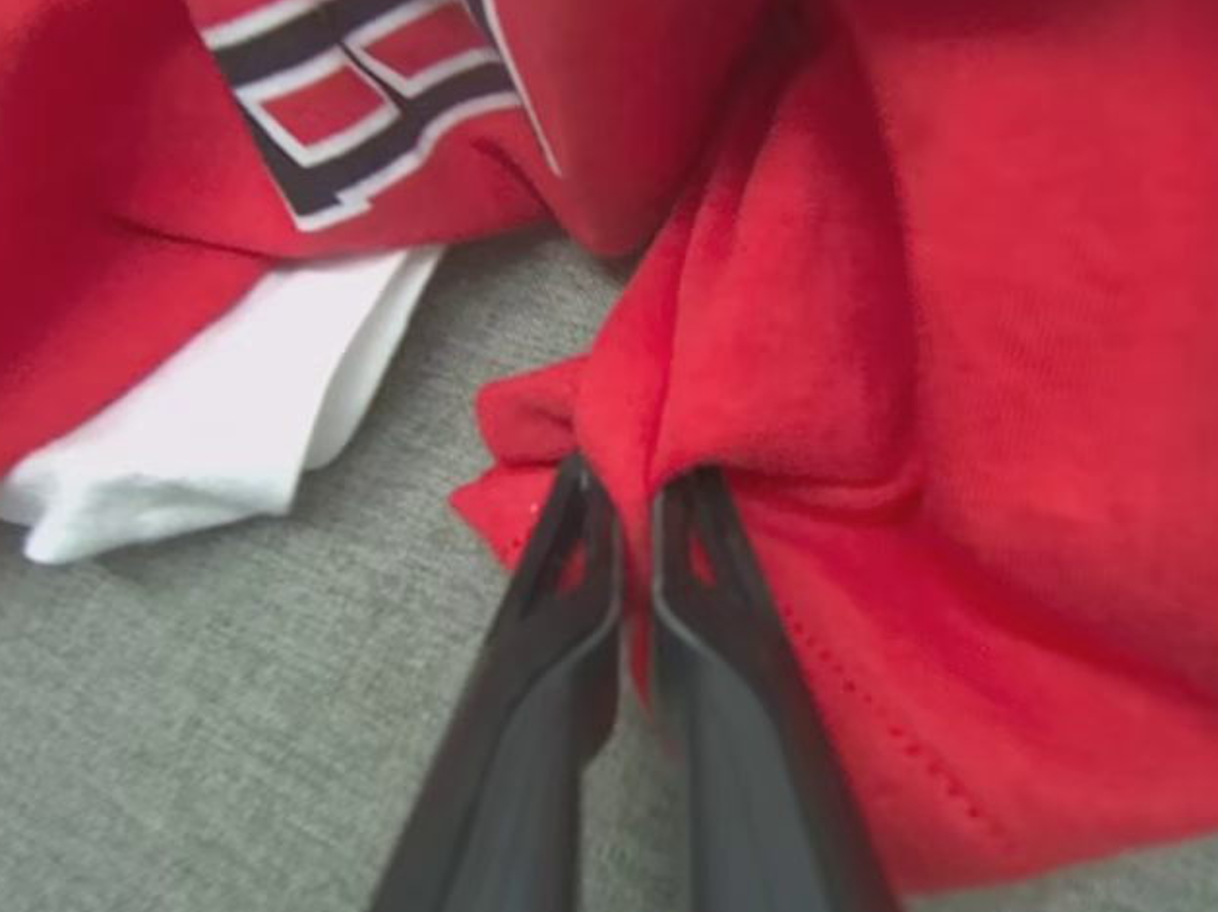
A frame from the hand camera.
Physically, the white sleeve is about 2.2 inches in length.
The photo places the white sleeve at a depth of 4.5 inches.
